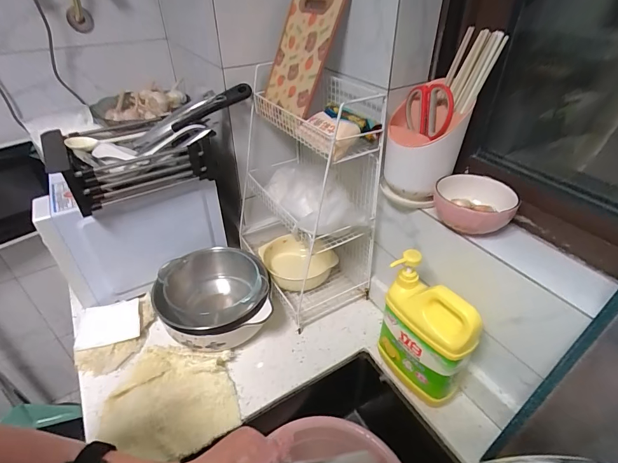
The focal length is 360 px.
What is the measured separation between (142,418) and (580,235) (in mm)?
708

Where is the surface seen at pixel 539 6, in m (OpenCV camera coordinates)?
(0.676, -0.661, 1.043)

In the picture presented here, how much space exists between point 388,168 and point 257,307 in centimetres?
34.3

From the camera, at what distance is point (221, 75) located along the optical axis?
0.72m

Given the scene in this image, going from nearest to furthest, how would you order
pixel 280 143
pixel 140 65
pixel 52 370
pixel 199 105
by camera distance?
pixel 199 105 < pixel 280 143 < pixel 140 65 < pixel 52 370

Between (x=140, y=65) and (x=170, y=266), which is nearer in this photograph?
(x=170, y=266)

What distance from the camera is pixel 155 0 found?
3.092 feet

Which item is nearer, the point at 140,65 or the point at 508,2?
the point at 508,2

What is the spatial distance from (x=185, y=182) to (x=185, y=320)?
26.3cm

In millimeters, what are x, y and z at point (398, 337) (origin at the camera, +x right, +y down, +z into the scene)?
(147, 173, 581)

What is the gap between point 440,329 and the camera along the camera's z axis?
0.51 m

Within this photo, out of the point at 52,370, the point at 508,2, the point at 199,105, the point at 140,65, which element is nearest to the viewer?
the point at 508,2

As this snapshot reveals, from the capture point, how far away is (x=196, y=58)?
79.2 cm

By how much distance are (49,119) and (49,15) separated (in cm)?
32.4

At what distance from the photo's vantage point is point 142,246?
0.76 meters

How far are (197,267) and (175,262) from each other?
4.9 centimetres

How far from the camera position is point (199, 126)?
67.9 centimetres

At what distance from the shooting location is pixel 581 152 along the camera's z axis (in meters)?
1.09

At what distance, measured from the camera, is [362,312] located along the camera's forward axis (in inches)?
30.26

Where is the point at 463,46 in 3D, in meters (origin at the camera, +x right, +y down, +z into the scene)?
(0.230, -0.276, 0.530)

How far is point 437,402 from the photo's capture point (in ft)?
1.99

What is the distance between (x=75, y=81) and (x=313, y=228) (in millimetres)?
849

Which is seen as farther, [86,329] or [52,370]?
[52,370]
